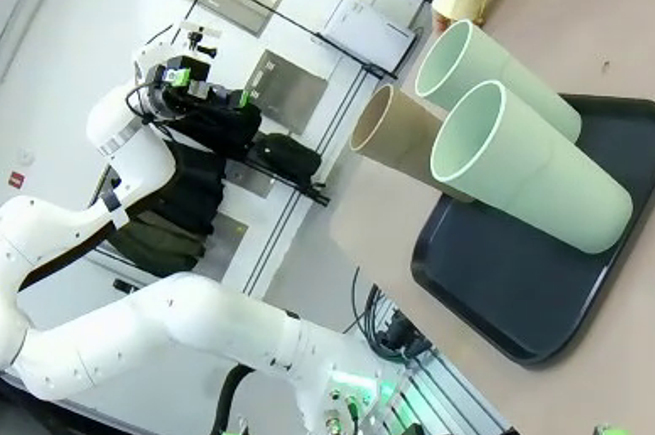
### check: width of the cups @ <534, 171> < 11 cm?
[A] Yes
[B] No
A

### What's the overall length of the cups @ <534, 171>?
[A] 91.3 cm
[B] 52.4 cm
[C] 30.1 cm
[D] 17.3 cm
D

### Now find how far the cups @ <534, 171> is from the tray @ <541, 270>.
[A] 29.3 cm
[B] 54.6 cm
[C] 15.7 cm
C

